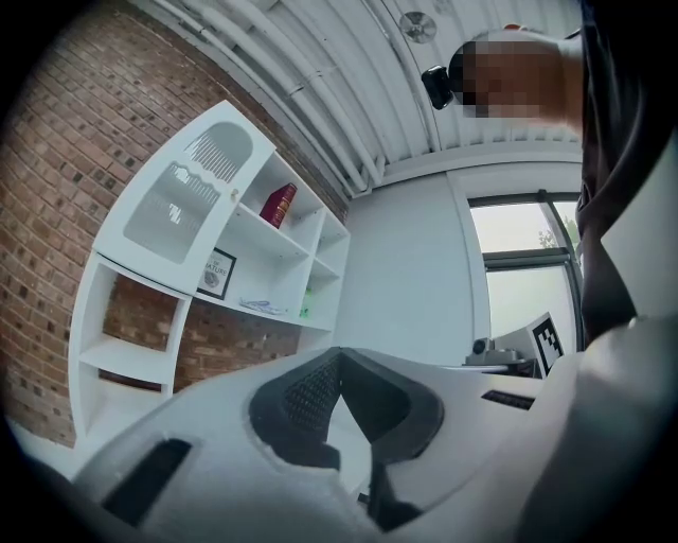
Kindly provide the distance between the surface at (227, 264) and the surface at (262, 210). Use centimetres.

31.8 cm

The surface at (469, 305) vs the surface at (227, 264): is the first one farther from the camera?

Yep

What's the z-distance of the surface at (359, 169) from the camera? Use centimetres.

155.0 cm

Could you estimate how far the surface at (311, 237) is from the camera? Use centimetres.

80.8 cm

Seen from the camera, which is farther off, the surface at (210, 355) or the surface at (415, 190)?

The surface at (415, 190)

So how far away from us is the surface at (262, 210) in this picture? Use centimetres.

73.8 cm

